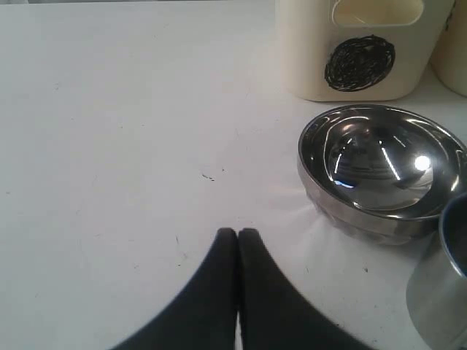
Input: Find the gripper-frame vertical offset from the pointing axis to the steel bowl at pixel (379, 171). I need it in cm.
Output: 2.9 centimetres down
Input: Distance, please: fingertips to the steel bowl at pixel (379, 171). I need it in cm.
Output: 18.0 centimetres
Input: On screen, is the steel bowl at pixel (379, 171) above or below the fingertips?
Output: above
